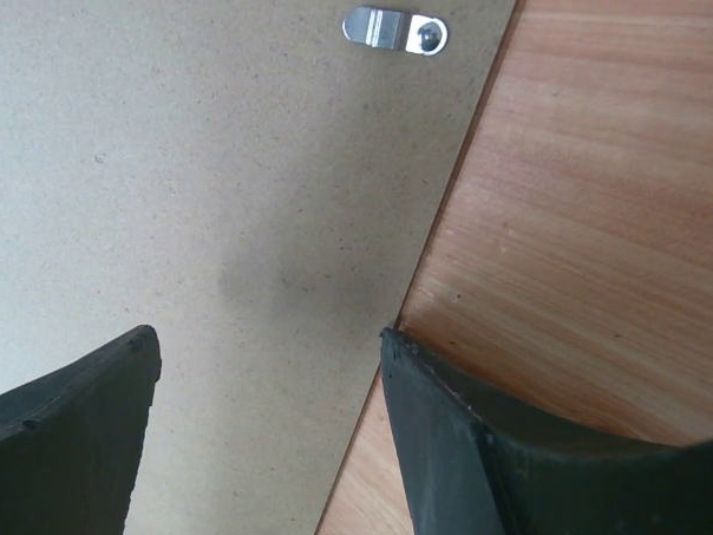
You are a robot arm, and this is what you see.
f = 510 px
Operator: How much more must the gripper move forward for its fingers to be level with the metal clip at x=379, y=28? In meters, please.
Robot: 0.038 metres
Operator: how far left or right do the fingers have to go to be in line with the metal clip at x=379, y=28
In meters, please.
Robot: 0.026 metres right
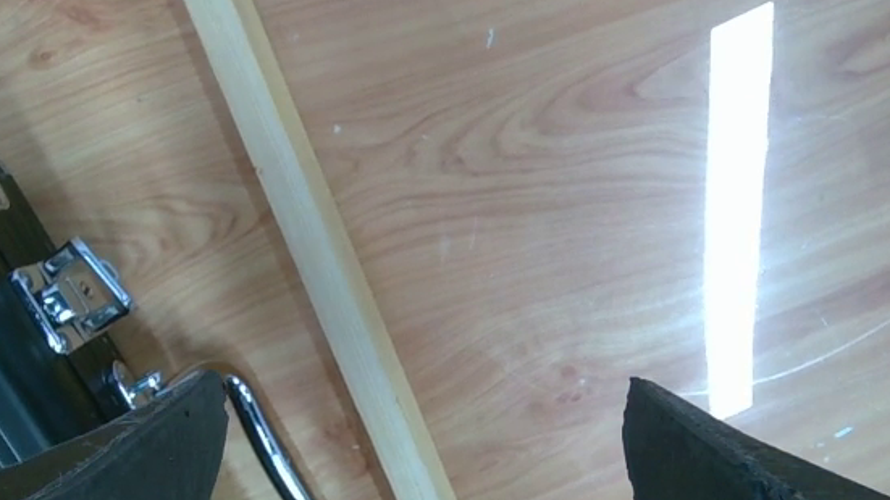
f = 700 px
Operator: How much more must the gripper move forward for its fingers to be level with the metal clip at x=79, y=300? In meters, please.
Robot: 0.054 metres
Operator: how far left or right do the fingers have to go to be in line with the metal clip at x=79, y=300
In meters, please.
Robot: 0.104 metres left
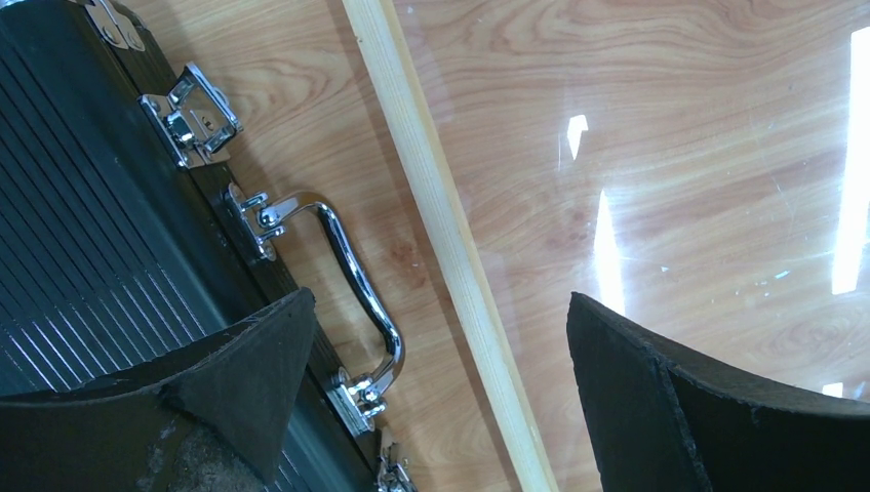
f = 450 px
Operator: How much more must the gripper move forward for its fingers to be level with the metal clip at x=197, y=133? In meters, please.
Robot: 0.055 metres
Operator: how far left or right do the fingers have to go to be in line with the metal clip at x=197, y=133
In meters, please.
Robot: 0.089 metres left
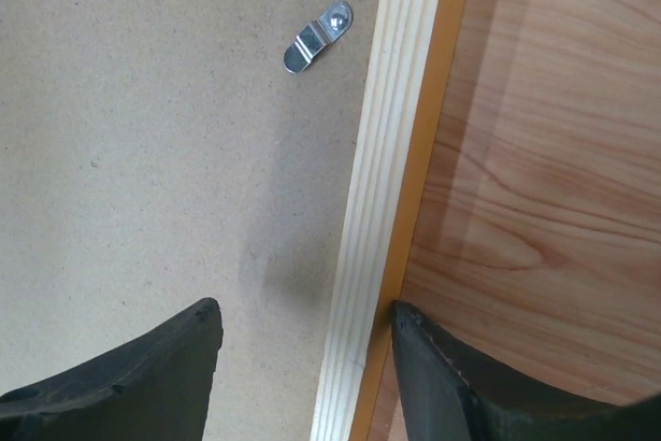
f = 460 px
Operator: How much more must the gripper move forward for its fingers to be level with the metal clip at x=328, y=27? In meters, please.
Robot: 0.046 metres
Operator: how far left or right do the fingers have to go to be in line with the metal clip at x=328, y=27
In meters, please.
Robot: 0.007 metres right
